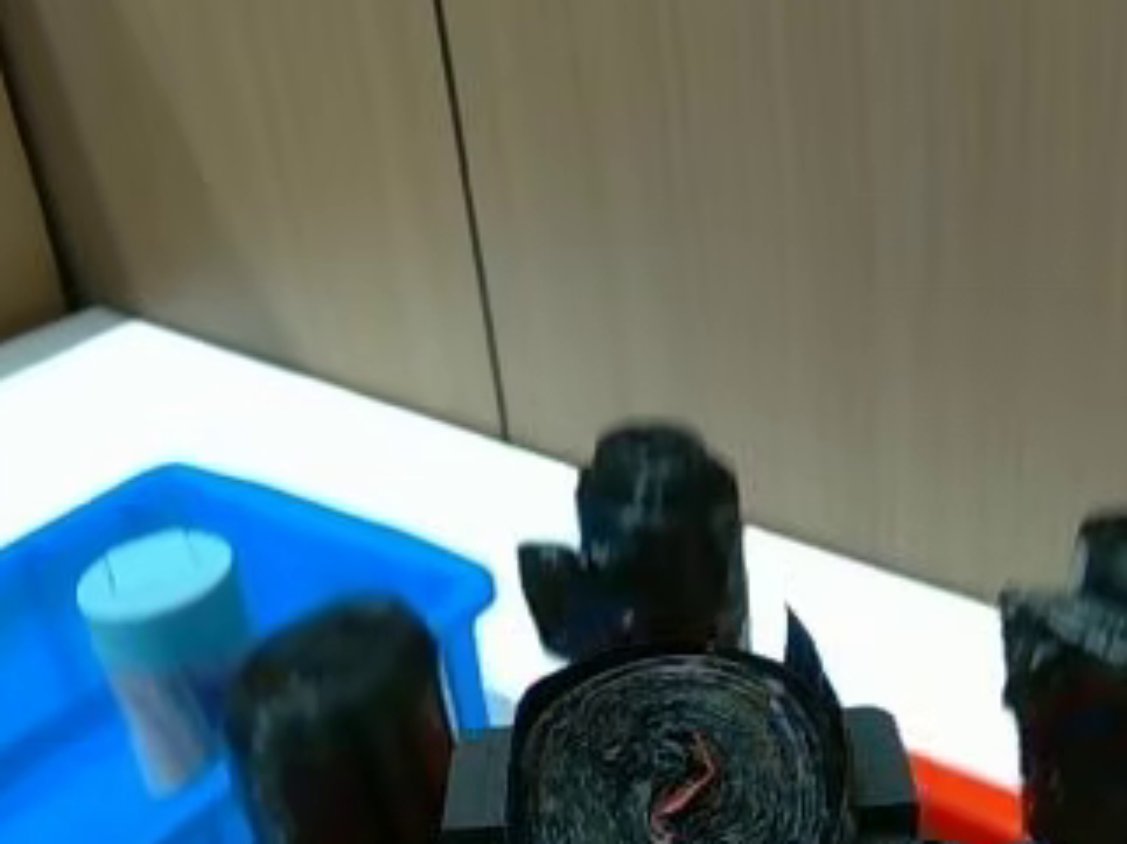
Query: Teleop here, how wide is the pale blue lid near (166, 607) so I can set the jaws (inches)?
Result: 1.9
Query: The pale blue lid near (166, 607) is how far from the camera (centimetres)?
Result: 42.8
